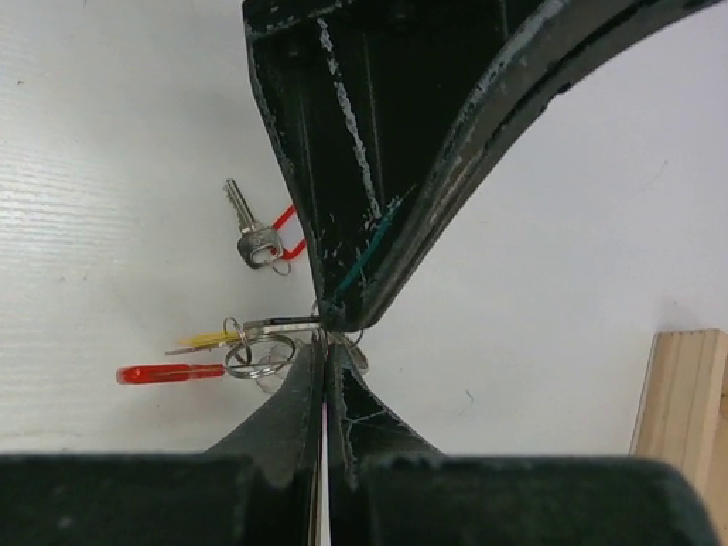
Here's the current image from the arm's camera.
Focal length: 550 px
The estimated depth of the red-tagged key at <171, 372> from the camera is 10.7 inches.
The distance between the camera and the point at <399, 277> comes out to 5.8 inches.
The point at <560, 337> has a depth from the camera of 16.4 inches.
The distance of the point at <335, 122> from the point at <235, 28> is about 8.9 inches.
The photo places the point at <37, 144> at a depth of 10.3 inches.
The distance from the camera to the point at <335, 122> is 5.4 inches.
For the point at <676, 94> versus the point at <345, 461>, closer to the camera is the point at <345, 461>.
